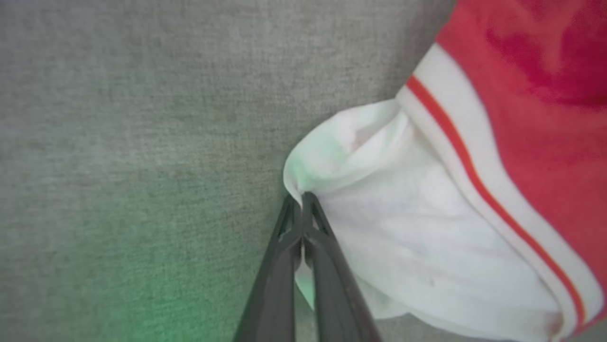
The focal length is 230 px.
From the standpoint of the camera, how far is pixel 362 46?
77 millimetres

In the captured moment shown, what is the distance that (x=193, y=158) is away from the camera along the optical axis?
2.89 inches

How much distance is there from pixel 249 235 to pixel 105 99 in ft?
0.202

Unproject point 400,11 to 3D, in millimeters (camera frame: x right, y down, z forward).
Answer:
(33, -52, 77)

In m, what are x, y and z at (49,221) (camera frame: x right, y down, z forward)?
(-0.082, 0.018, 0.070)

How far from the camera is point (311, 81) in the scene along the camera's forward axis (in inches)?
3.00

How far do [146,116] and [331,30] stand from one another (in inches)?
2.53

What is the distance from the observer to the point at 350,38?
76 millimetres

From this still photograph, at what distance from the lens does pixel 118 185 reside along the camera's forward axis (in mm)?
72

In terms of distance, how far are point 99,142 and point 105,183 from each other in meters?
0.013

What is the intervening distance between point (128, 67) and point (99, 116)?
1.7cm

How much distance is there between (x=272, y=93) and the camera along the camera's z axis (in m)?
0.075

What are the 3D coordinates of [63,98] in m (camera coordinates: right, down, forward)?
(-0.073, -0.020, 0.067)

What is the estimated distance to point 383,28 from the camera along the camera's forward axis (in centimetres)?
7.7

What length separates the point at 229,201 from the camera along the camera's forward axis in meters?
0.077

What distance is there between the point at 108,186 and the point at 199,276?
0.136 feet

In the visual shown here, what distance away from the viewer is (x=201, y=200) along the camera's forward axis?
0.076 m

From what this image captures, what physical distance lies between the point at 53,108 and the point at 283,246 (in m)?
0.082
